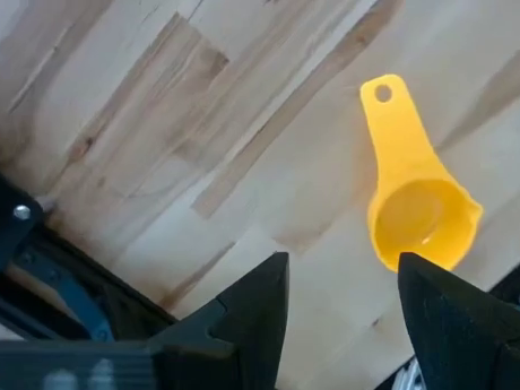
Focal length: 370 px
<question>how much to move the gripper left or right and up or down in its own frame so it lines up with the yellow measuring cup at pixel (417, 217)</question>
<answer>Move 3 inches right and 2 inches down.</answer>
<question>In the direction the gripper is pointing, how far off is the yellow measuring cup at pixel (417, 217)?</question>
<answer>6 inches more.</answer>
